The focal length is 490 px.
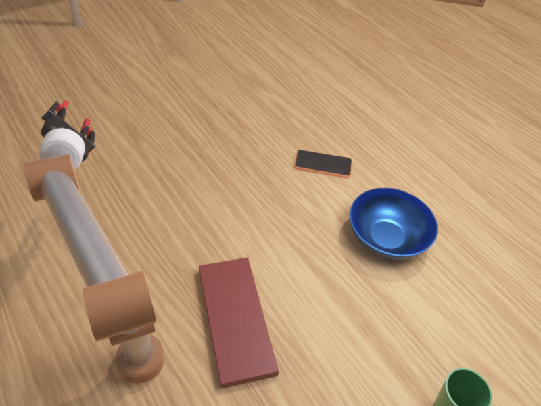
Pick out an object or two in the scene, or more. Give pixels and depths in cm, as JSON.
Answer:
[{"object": "bowl", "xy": [393, 223], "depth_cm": 117.2}, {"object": "box", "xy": [237, 323], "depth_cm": 95.2}, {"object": "phone", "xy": [323, 163], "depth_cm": 128.7}]

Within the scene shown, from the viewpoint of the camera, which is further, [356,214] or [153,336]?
[356,214]

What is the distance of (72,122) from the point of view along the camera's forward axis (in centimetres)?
134.0

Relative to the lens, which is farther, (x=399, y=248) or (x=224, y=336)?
(x=399, y=248)

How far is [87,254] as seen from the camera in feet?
2.026

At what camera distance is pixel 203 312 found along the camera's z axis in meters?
0.987

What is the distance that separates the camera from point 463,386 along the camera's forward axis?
2.822 feet

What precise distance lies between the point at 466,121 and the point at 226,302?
93.7 cm

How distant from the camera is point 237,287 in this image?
1.006 meters

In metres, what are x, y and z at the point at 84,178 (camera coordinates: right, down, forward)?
(-0.456, -0.059, 1.205)

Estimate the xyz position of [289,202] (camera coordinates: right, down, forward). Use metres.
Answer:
(0.047, -0.001, 1.199)

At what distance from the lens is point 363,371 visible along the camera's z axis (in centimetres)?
92.8

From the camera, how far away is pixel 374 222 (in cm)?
117.0

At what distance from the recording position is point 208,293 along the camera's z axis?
39.05 inches

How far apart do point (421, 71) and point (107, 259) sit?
52.47 inches

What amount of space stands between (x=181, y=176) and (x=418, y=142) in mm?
665

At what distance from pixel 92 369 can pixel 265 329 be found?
1.069 ft
